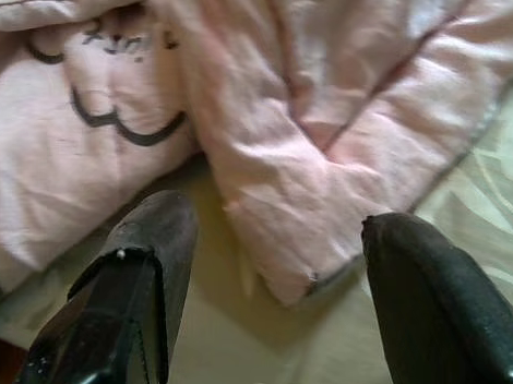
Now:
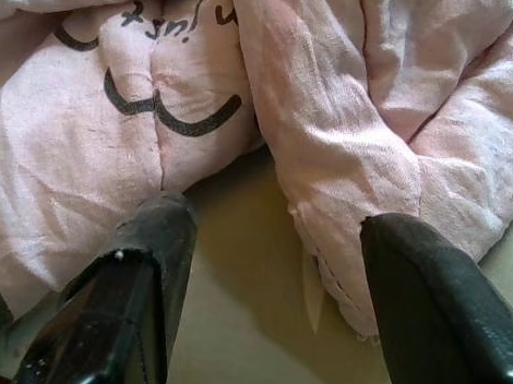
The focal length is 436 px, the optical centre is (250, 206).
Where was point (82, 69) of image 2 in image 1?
[50, 82]
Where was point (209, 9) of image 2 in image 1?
[159, 32]
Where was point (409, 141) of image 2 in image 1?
[325, 148]
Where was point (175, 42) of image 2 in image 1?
[130, 61]
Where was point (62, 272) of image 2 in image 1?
[42, 256]
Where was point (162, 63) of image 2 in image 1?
[119, 82]
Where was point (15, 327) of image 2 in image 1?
[5, 299]
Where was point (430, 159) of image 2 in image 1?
[338, 166]
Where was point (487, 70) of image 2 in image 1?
[393, 87]
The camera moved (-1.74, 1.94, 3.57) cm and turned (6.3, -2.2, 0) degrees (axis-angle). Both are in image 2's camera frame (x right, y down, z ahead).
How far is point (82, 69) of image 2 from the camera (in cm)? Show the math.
Match in image 1: (50, 82)
Lens distortion: small
Without the rotation = (50, 82) rotated by (-6.3, 2.2, 0) degrees = (74, 134)
Parallax in y = 134 - 69 = 65 px
Pixels from centre = 134 - 206 = -72 px
Depth = (focal length * move down - pixels from centre * move ahead) / parallax = (436 * 1.94 - (-72) * 3.57) / 65 = (845.84 - (-257.04)) / 65 = 1102.88 / 65 = 17.0 cm
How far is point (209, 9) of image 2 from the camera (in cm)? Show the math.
Match in image 1: (159, 32)
Lens distortion: small
Without the rotation = (159, 32) rotated by (-6.3, 2.2, 0) degrees = (179, 86)
Parallax in y = 86 - 9 = 77 px
Pixels from centre = 86 - 206 = -120 px
Depth = (focal length * move down - pixels from centre * move ahead) / parallax = (436 * 1.94 - (-120) * 3.57) / 77 = (845.84 - (-428.4)) / 77 = 1274.24 / 77 = 16.5 cm
